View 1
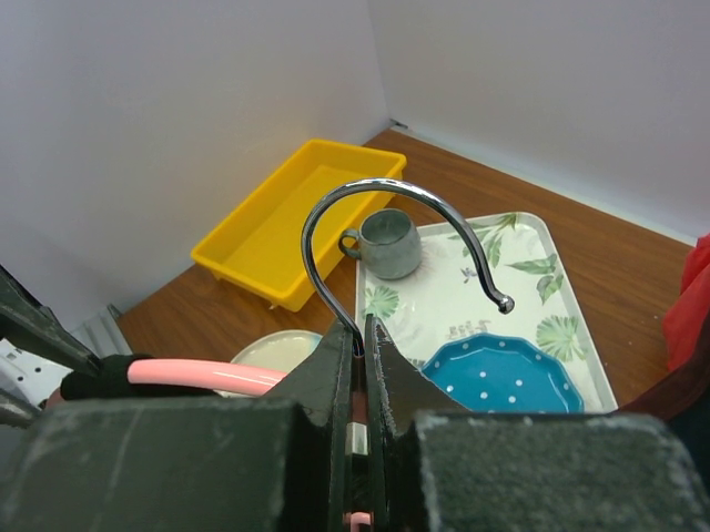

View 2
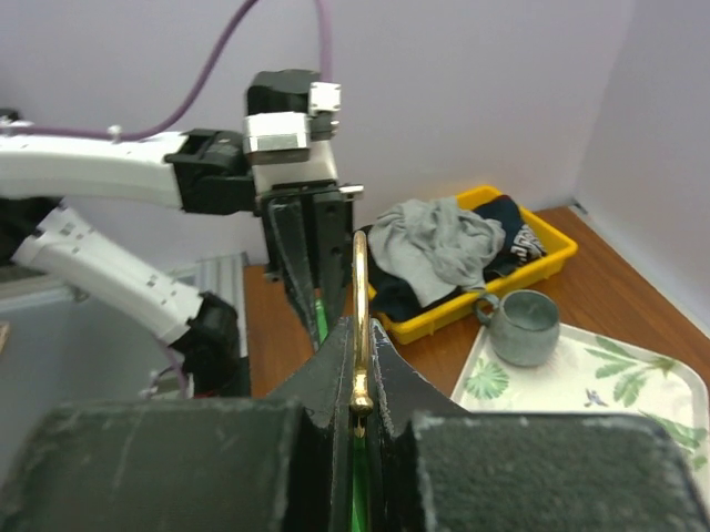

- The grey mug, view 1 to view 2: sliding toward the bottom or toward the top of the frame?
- Toward the bottom
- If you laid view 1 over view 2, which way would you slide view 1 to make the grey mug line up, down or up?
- Down
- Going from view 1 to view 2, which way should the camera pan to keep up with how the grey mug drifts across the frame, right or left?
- Right
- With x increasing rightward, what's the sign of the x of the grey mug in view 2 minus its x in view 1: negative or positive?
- Positive
